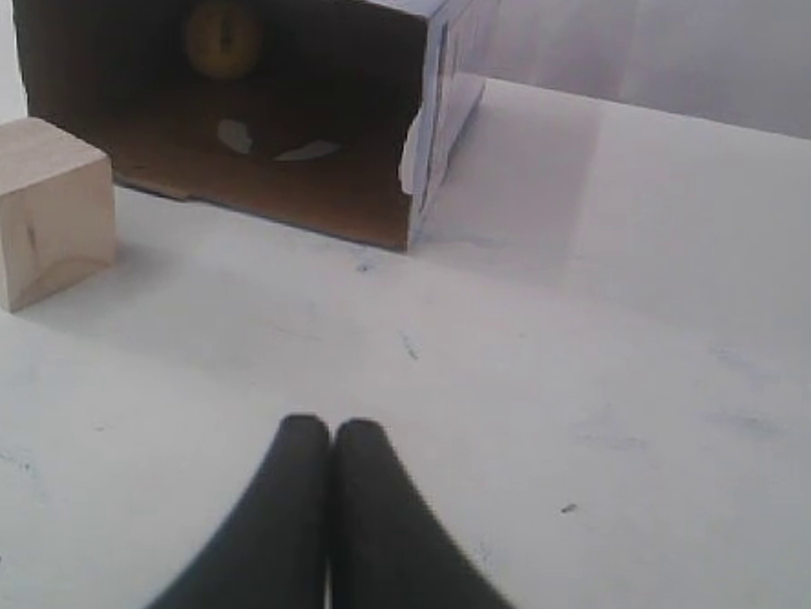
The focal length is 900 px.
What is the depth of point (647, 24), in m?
0.730
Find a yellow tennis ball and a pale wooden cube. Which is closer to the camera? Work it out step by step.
Yellow tennis ball: at (221, 30), depth ≈ 62.6 cm
Pale wooden cube: at (19, 192), depth ≈ 39.3 cm
Comparison: 39.3 < 62.6
Closer to the camera: pale wooden cube
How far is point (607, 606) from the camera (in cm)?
31.0
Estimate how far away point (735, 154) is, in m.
0.636
